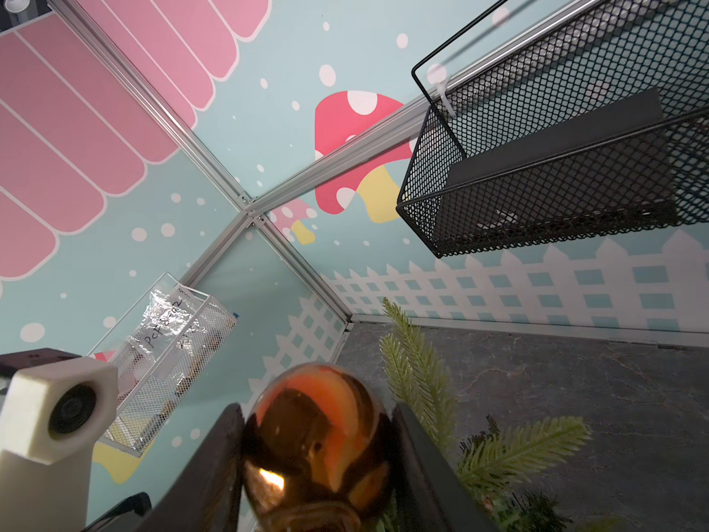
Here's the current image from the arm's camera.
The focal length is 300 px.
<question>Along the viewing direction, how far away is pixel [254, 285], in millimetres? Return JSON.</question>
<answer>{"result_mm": 747}</answer>
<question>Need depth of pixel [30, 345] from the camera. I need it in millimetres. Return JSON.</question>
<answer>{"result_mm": 450}</answer>
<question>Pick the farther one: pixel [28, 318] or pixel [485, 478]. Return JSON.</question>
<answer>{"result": "pixel [28, 318]"}</answer>
